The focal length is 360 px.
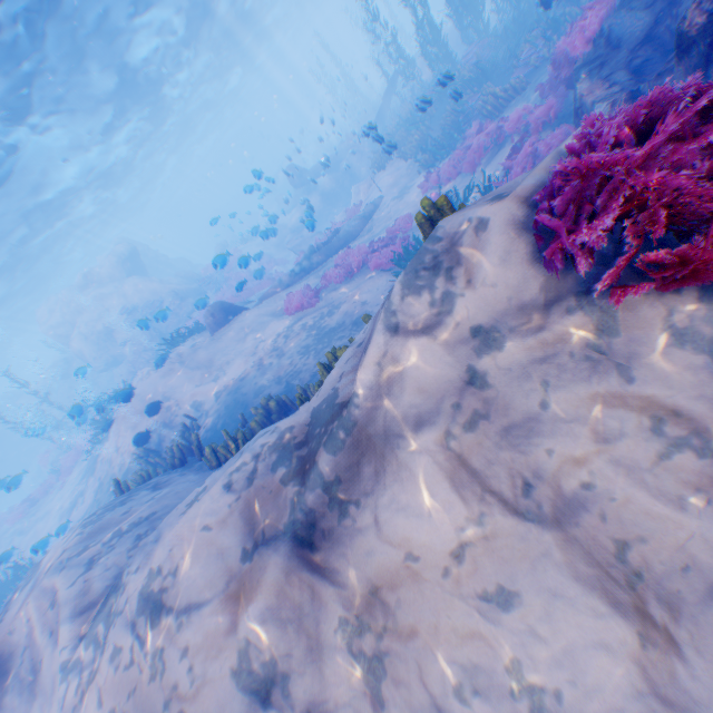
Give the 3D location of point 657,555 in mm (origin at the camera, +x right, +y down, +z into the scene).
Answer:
(1748, 1154, 2068)

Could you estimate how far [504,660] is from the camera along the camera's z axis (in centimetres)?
220

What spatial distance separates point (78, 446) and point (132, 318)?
8.92 m

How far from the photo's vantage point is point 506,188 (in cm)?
340

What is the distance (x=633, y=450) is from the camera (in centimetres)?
223

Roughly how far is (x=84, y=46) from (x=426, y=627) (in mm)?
23156

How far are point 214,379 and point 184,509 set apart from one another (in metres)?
9.07

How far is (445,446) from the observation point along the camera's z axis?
2646 millimetres

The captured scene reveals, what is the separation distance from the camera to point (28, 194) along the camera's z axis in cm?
2078

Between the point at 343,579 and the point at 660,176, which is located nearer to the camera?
the point at 660,176

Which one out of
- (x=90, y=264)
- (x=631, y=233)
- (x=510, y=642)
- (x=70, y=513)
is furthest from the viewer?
(x=90, y=264)

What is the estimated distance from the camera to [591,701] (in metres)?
2.00

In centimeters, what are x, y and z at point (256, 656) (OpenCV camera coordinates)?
(-79, 237, 281)

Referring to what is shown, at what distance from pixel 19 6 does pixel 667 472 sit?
1942 centimetres

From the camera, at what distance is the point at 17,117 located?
49.3 ft

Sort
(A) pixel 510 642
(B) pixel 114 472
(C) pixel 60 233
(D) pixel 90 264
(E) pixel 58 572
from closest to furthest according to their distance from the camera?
(A) pixel 510 642, (E) pixel 58 572, (B) pixel 114 472, (C) pixel 60 233, (D) pixel 90 264

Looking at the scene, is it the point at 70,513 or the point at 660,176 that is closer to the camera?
the point at 660,176

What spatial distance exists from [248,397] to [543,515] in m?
9.57

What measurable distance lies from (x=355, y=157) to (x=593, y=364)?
97.4 feet

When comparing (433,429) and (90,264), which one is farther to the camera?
(90,264)

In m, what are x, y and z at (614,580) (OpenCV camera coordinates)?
(1.52, 1.33, 2.11)

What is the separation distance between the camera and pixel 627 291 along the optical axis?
2.17 meters

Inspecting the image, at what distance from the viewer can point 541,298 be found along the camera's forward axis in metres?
2.58
